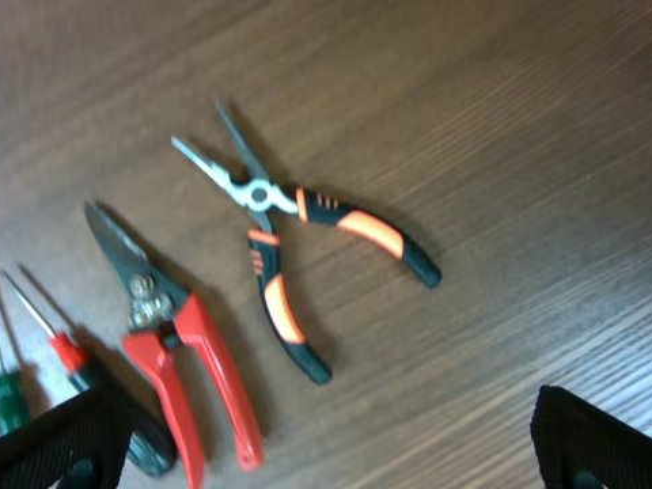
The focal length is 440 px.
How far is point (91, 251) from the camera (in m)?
0.256
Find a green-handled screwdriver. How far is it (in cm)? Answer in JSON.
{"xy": [12, 412], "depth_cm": 24.4}
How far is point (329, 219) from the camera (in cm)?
23.9
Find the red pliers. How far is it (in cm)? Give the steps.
Location: (169, 319)
Edges: (128, 355), (209, 317)
Span in the image = sqrt((209 - 128)^2 + (355 - 317)^2) = 89 px
Physical span ≈ 5.0 cm
Depth = focal length * physical span / span in the image = 440 * 5.0 / 89 = 24.7 cm
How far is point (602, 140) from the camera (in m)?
0.249
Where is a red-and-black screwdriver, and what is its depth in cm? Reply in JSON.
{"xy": [151, 454], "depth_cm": 23.4}
